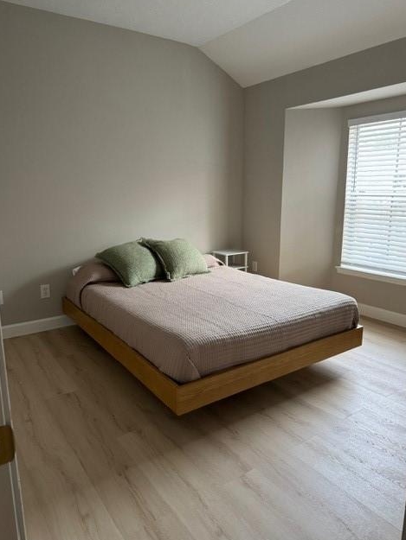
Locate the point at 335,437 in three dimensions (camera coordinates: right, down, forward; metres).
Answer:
(0.72, 0.91, 2.19)

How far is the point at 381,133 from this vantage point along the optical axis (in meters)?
3.95

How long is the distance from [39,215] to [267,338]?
2312 millimetres

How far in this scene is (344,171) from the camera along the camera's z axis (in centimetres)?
442

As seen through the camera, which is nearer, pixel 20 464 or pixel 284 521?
pixel 284 521

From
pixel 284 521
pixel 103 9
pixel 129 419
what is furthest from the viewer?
pixel 103 9

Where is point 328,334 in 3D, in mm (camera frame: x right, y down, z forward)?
(880, 455, 2816)

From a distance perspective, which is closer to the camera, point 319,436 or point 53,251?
point 319,436

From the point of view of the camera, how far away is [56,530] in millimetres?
1600

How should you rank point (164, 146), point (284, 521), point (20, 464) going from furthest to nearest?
point (164, 146) > point (20, 464) > point (284, 521)

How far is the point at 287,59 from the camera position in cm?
385

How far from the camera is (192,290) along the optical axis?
3.24m

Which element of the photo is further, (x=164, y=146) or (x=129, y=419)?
(x=164, y=146)

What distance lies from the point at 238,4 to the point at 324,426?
3.20 m

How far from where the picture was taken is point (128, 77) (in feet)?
12.5

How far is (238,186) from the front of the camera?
189 inches

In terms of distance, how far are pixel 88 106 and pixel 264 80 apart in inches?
75.1

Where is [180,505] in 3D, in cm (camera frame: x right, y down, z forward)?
(-10, 101, 172)

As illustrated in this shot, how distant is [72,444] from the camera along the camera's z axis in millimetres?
2122

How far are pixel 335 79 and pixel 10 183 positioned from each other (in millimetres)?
2986

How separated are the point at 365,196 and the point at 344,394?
2.35 m

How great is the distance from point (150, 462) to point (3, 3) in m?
3.49

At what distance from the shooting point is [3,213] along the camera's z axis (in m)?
3.37
